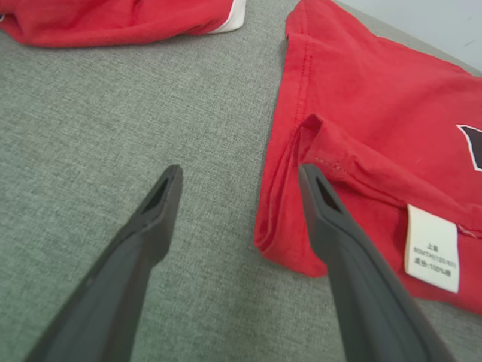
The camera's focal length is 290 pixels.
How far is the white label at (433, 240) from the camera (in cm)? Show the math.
Real size ≈ 2.9 cm
Endpoints: (430, 284), (435, 215)
Size in pixels = √((435 − 430)² + (284 − 215)²) = 69 px
Depth = focal length × real size / size in pixels = 290 × 2.9 / 69 = 12.2 cm
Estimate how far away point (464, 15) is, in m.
0.474
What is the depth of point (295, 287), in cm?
11.3
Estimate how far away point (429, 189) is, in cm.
13.2
